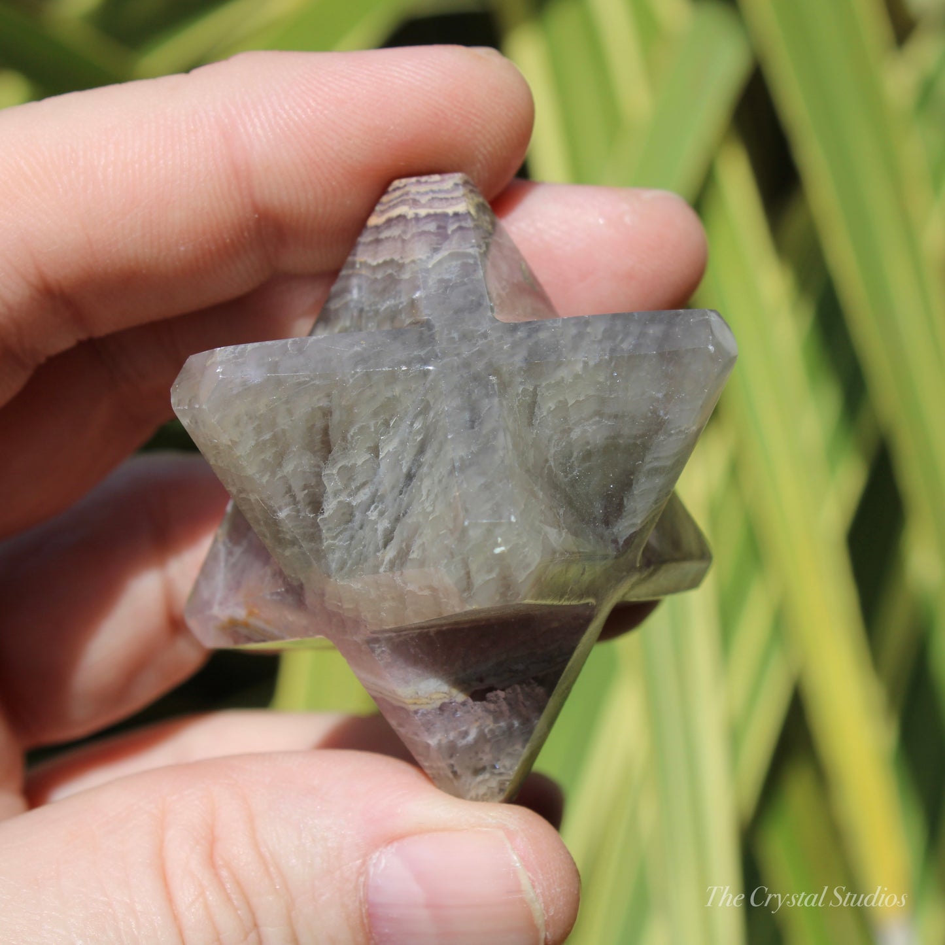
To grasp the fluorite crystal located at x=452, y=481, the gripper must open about 5.3 centimeters.
